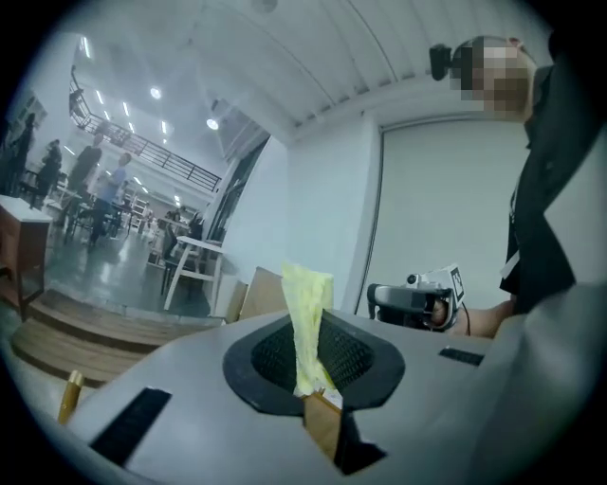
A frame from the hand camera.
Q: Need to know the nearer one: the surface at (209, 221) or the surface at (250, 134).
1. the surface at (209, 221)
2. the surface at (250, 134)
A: 2
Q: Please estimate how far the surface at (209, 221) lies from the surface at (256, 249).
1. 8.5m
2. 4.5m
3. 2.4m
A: 2
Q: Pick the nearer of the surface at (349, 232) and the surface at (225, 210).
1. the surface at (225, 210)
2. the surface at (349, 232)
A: 2
